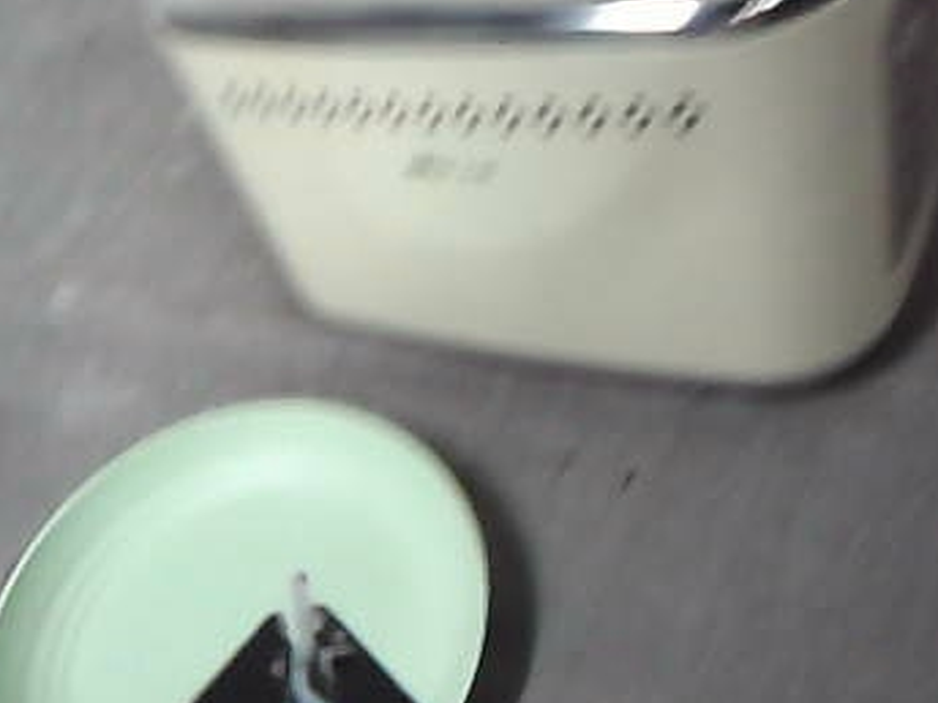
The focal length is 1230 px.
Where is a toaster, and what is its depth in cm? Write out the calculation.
Location: (642, 153)
Edges: (175, 70), (917, 70)
Span in the image = 917 - 175 = 742 px
Actual span ≈ 23.4 cm
Distance = focal length · actual span / span in the image = 1230 · 23.4 / 742 = 38.8 cm
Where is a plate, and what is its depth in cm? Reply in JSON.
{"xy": [137, 589], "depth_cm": 49.0}
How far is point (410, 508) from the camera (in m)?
0.46
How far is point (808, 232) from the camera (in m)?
0.38
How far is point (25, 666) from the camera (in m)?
0.48
